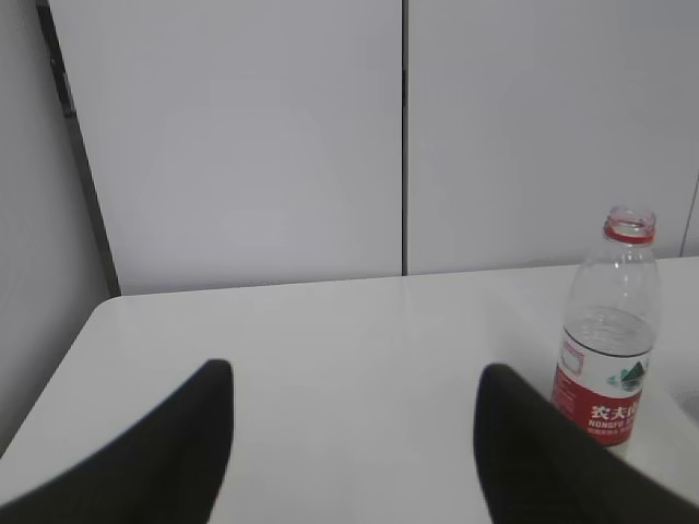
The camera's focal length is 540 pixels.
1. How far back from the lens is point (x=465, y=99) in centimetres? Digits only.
64.7
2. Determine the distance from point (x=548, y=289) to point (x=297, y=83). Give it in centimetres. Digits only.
39.7
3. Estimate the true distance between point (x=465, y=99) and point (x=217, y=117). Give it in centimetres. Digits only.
29.7
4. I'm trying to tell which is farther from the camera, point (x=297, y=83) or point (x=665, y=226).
point (x=665, y=226)
